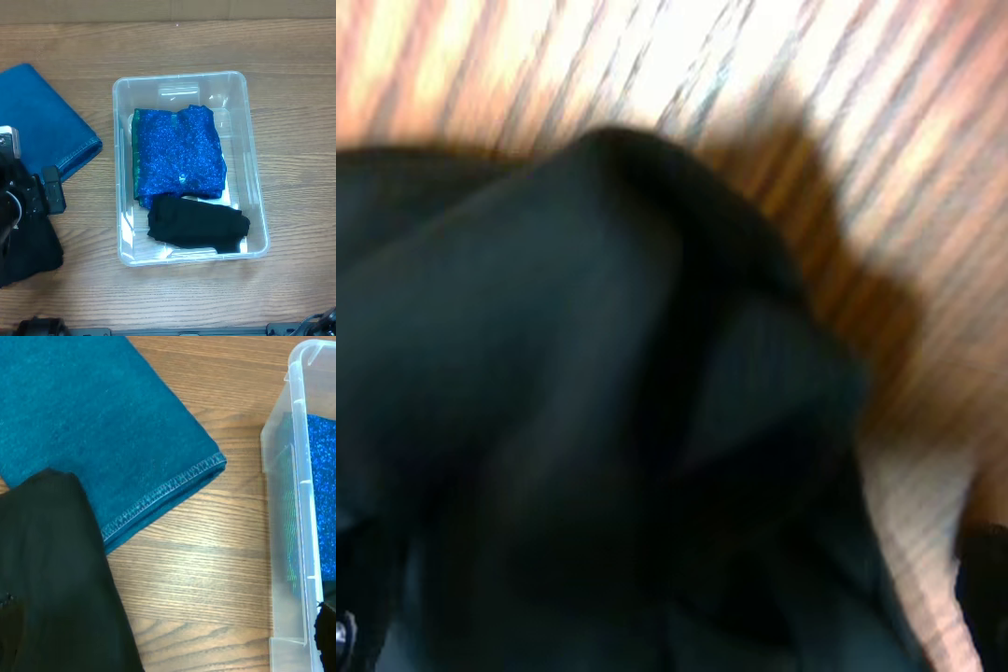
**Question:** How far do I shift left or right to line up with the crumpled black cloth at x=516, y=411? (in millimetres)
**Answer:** 27 millimeters left

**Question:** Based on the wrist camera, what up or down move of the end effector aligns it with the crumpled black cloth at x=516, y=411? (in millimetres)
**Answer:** 17 millimeters up

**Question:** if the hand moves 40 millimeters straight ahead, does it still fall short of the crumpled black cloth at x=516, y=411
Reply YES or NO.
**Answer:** NO

